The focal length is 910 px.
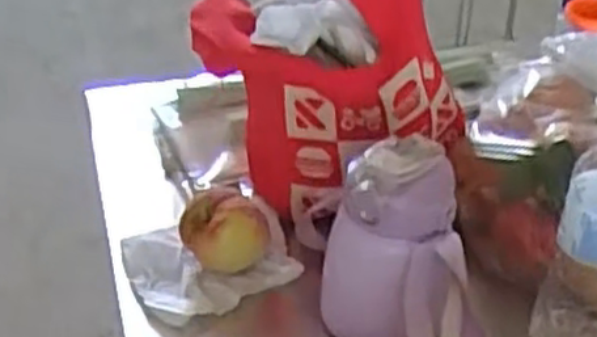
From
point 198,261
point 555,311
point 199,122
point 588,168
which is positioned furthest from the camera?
point 199,122

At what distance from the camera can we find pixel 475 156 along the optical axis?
0.86m

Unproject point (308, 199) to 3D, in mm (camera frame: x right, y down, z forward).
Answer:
(9, 31, 882)

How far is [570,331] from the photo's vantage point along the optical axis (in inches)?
30.87

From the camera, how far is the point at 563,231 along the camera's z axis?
0.68 m

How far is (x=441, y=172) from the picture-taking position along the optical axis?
0.69 meters

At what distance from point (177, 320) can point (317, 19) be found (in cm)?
30.5

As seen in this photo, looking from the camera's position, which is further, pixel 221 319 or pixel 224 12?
pixel 224 12

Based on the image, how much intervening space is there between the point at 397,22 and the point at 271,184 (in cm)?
20.8

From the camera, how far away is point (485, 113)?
0.91m

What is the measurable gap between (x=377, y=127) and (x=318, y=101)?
58mm

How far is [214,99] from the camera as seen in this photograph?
1082 millimetres

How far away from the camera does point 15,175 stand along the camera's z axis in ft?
5.53

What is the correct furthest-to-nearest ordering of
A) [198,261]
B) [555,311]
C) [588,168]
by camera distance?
[198,261]
[555,311]
[588,168]

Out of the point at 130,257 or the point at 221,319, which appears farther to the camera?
the point at 130,257

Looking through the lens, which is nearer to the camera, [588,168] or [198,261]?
[588,168]

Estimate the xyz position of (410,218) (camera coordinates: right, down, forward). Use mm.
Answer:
(84, 38, 687)

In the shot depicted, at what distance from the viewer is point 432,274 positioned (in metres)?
0.71

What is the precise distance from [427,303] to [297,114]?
8.92 inches

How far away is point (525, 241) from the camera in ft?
2.66

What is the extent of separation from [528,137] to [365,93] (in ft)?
0.49

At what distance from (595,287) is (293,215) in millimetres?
292

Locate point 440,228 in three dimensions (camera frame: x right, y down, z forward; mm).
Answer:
(106, 46, 691)
